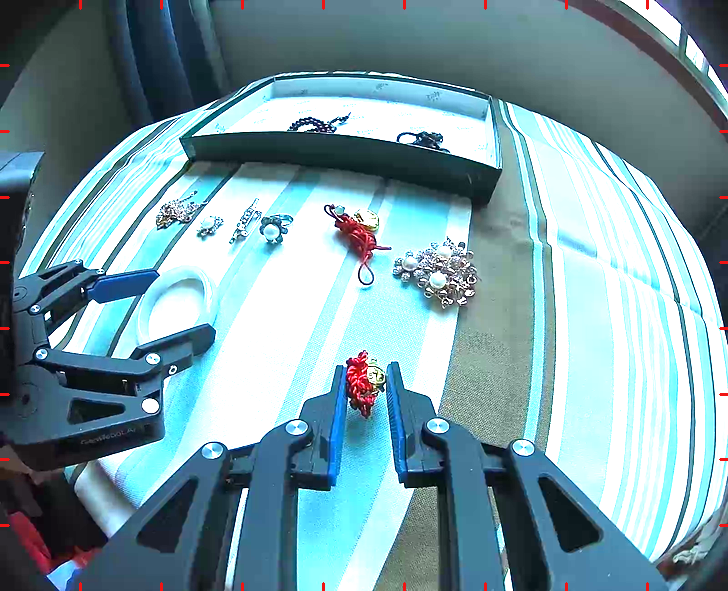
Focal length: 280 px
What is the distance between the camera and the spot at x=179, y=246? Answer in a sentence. The spot at x=179, y=246 lies at roughly 18.5 centimetres from the camera.
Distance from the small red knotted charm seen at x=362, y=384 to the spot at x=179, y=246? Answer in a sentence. From the spot at x=179, y=246 to the small red knotted charm seen at x=362, y=384 it is 18.4 centimetres.
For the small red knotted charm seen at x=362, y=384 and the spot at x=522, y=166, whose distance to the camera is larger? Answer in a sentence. Of the small red knotted charm seen at x=362, y=384 and the spot at x=522, y=166, the one sitting further away is the spot at x=522, y=166.
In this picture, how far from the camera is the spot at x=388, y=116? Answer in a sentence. In this image, the depth of the spot at x=388, y=116 is roughly 28.0 centimetres.
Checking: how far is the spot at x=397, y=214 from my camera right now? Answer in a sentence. The camera is separated from the spot at x=397, y=214 by 19.3 centimetres.
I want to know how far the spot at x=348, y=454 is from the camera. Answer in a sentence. The depth of the spot at x=348, y=454 is 11.8 centimetres.
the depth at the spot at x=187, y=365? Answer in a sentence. In this image, the depth of the spot at x=187, y=365 is roughly 11.8 centimetres.
